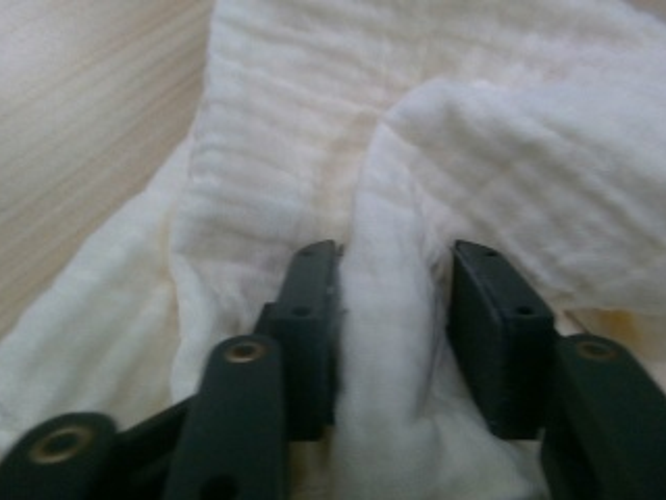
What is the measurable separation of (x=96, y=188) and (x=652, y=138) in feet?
0.455

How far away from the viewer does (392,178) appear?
0.112m

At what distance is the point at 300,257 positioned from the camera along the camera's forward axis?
0.096m

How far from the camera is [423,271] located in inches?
3.79

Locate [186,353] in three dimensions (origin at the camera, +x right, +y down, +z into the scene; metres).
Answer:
(-0.028, 0.020, 0.088)

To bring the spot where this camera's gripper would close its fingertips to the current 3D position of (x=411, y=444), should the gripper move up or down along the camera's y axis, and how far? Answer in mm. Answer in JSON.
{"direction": "down", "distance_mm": 27}

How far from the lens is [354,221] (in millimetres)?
106

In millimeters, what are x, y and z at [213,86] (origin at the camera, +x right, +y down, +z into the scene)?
(-31, -43, 119)

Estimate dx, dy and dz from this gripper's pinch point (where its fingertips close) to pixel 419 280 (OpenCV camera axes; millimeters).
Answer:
(4, -1, -19)

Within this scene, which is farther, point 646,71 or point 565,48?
point 565,48

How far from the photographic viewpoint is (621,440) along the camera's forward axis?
0.051 meters

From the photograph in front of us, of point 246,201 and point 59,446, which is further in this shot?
point 246,201

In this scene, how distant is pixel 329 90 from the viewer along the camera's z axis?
0.133 metres

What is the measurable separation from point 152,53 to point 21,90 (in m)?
0.041

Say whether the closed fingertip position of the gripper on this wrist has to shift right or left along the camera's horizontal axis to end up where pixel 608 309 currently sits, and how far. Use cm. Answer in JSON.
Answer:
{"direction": "right", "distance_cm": 5.1}

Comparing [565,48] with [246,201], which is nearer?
[246,201]

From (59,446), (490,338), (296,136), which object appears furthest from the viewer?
(296,136)

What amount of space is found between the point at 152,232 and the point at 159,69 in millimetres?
77

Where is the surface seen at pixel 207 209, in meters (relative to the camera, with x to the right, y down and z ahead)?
(-0.027, -0.009, 0.099)

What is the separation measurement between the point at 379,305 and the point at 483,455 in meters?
0.033

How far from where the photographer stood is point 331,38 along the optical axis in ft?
0.452

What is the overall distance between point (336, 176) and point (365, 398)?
0.201 ft

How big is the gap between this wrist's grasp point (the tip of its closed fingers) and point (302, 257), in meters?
0.027

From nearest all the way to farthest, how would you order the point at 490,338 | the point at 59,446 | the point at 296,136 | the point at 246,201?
the point at 59,446
the point at 490,338
the point at 246,201
the point at 296,136

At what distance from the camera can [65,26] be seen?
155 mm

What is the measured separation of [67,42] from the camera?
0.152 metres

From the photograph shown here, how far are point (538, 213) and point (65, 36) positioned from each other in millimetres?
158
